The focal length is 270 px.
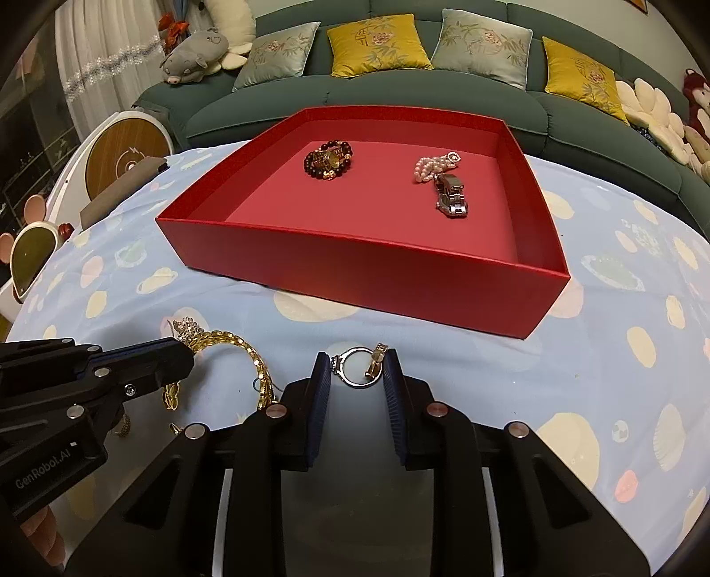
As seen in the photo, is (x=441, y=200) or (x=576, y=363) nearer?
(x=576, y=363)

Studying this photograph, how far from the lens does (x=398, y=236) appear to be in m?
0.184

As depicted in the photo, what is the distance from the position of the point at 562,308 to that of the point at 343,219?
0.167m

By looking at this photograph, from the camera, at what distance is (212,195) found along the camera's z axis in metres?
0.196

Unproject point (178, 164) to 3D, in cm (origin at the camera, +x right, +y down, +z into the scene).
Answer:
(-31.4, -21.8, 37.4)

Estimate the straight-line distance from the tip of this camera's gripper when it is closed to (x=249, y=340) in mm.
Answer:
61

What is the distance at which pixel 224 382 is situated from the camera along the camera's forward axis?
0.126m

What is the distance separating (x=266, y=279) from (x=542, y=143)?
35.22 inches

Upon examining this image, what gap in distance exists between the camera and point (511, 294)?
10.2 centimetres

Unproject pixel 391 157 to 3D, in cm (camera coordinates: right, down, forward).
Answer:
(3.9, -13.9, 26.7)

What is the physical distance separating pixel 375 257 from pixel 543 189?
22.6cm

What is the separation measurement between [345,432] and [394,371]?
1.44 inches

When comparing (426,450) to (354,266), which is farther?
(354,266)

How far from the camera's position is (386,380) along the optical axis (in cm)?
11.1

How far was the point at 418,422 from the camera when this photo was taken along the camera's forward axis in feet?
0.249

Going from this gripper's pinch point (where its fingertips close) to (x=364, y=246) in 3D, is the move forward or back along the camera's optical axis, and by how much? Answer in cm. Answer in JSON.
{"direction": "back", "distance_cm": 1.9}

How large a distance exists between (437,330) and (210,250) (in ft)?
0.465

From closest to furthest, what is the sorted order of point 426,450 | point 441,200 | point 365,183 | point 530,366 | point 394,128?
point 426,450
point 530,366
point 441,200
point 365,183
point 394,128

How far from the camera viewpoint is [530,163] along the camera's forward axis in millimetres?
253

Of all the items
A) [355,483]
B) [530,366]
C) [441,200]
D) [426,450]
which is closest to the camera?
[426,450]

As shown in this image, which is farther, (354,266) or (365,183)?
(365,183)

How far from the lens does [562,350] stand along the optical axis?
0.381ft

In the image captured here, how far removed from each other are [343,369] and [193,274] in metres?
0.140

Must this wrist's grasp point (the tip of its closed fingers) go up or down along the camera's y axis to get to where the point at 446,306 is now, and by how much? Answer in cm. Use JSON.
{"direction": "up", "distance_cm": 2.8}

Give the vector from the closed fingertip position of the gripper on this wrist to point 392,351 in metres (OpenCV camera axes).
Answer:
(0.016, -0.008, -0.009)

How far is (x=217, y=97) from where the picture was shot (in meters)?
0.989

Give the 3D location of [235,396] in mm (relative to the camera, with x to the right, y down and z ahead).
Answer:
(-61, 55, 121)
